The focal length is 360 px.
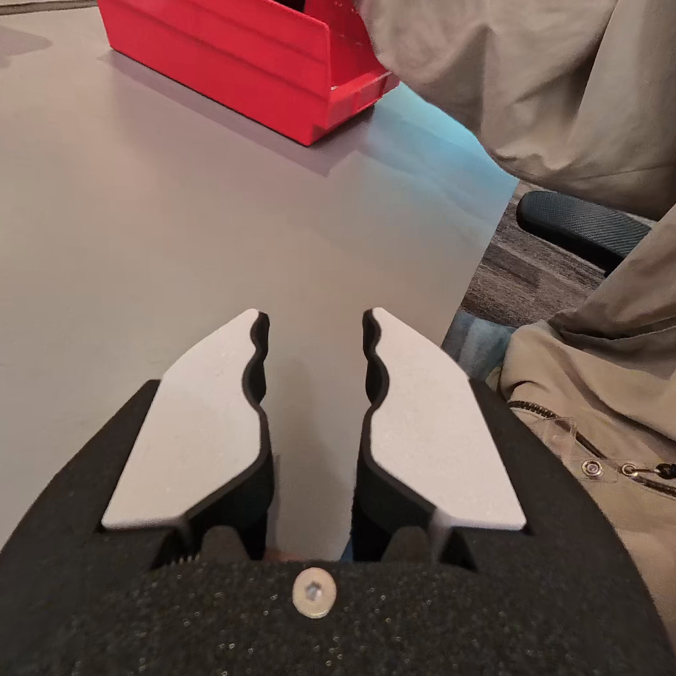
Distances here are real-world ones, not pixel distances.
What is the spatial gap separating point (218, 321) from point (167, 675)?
196 millimetres

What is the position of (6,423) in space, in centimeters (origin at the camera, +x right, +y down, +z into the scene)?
(-15.4, 4.0, 15.9)

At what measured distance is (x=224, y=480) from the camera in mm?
66

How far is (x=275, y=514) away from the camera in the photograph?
6.57 inches

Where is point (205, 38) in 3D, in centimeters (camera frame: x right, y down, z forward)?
(-12.8, -28.4, 34.0)

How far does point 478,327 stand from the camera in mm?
406

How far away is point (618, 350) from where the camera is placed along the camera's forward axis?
30.9cm

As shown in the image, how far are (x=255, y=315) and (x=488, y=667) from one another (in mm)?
99

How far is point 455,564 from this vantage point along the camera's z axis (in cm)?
6.5

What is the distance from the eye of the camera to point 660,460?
9.80 inches

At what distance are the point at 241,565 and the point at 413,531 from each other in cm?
2.8

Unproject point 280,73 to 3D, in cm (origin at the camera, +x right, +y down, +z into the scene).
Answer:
(-5.5, -24.4, 33.4)

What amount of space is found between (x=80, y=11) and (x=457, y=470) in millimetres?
663

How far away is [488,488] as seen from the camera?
68mm

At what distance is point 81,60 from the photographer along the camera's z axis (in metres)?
0.369

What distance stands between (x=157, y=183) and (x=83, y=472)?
0.282 metres

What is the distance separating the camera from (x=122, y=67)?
381 mm

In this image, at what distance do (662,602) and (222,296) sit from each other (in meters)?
0.288
